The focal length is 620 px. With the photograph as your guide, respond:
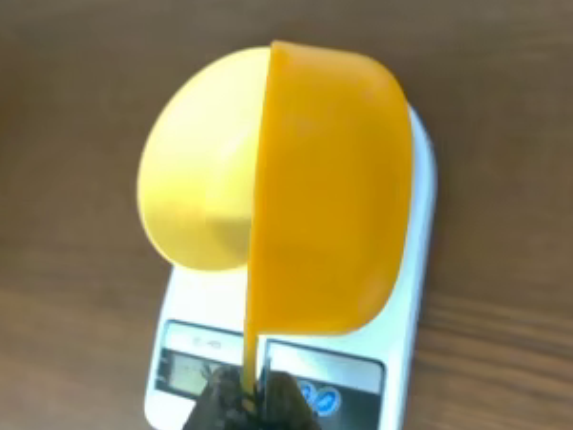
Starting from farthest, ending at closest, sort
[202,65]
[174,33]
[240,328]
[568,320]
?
[174,33], [202,65], [240,328], [568,320]

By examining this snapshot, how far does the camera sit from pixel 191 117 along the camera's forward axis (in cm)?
34.0

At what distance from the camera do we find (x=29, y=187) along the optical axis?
0.527m

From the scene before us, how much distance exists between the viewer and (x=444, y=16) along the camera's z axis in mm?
369

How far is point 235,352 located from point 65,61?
0.360 m

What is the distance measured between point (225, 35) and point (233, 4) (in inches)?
1.08

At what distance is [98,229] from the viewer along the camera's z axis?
0.464m

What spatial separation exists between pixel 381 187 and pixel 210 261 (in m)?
0.217

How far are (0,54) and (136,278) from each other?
36.1 centimetres

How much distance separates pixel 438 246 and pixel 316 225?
0.241 metres

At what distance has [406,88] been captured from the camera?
14.40 inches

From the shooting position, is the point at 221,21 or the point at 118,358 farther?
the point at 221,21

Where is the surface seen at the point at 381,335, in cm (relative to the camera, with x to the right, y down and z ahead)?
(4.5, 5.7, 30.2)

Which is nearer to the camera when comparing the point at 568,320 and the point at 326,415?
the point at 568,320

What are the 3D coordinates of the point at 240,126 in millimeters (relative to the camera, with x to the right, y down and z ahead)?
(-26, -51, 351)

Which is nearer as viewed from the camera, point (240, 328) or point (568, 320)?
point (568, 320)

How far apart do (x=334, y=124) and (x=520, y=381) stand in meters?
0.231

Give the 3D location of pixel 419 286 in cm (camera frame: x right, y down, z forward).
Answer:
(6.5, 3.5, 31.0)

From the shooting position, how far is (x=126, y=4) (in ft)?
1.783

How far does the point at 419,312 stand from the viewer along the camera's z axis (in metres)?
0.319

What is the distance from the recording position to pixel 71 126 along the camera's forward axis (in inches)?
20.65

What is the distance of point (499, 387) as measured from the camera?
0.950 ft

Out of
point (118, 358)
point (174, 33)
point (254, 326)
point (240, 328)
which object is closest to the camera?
point (254, 326)
